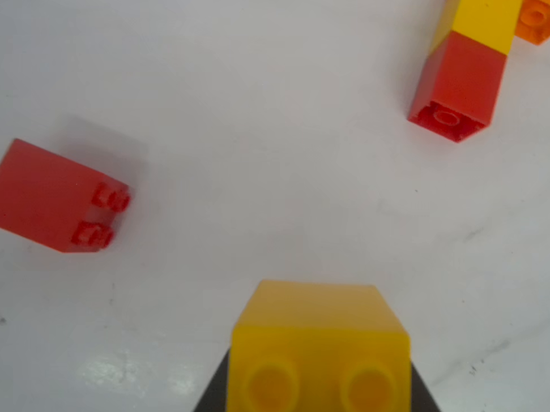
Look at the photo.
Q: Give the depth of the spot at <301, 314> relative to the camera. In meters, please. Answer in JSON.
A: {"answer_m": 0.079}
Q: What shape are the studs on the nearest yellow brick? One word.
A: Round
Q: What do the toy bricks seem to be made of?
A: They seem to be made of plastic.
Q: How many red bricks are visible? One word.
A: Two
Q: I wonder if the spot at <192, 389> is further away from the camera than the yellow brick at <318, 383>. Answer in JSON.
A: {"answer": true}
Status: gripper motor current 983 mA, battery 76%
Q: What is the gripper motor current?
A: The gripper motor current is 983 mA.
